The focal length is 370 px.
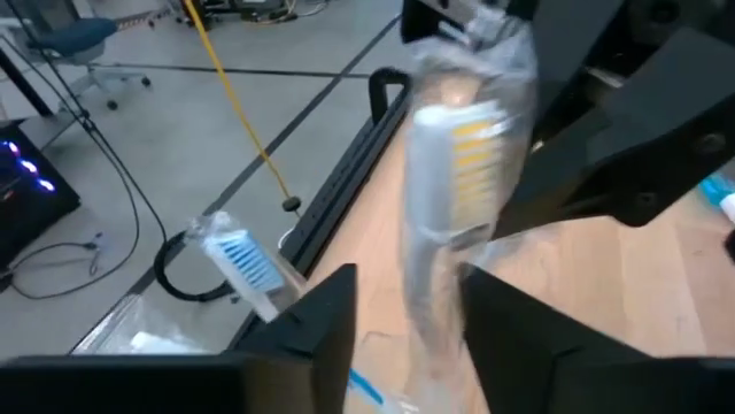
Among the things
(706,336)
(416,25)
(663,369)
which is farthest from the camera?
(706,336)

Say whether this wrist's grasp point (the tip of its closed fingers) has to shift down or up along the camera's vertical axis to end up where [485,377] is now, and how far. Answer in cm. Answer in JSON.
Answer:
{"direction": "down", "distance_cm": 2.0}

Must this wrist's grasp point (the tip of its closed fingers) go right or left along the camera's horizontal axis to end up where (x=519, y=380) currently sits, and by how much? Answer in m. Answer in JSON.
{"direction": "right", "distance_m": 0.018}

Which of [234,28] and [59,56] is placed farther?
[234,28]

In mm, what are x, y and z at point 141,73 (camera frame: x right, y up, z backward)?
(-1899, 1140, -3060)

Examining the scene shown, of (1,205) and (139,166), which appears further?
(139,166)

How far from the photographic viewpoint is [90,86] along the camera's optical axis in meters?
2.977

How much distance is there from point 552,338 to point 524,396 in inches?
0.55

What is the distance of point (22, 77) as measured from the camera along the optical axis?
2323mm

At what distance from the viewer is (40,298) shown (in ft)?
4.828

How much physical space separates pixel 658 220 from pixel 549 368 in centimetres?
35.5

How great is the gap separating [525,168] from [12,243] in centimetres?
229.7

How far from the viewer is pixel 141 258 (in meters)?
1.563

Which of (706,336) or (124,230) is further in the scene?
(124,230)

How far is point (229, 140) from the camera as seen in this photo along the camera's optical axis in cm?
217.8

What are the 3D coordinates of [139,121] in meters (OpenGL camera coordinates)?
(-1.576, 0.608, -2.516)

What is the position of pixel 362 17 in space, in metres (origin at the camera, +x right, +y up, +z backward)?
(-0.076, 1.794, -3.452)

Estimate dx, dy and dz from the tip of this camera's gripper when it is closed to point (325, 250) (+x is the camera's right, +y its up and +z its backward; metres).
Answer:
(-0.053, -0.019, -0.247)

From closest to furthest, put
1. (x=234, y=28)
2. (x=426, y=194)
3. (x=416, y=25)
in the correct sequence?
(x=426, y=194) → (x=416, y=25) → (x=234, y=28)

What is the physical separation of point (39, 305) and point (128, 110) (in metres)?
1.691

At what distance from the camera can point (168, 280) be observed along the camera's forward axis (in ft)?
4.579

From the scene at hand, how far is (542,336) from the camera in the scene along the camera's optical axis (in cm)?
6.4

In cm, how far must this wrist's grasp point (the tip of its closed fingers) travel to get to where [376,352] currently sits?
18.8

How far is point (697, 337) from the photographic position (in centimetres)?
25.3

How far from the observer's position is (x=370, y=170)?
0.434 metres

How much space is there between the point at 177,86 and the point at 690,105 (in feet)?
10.915

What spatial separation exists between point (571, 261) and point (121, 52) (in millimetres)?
4518
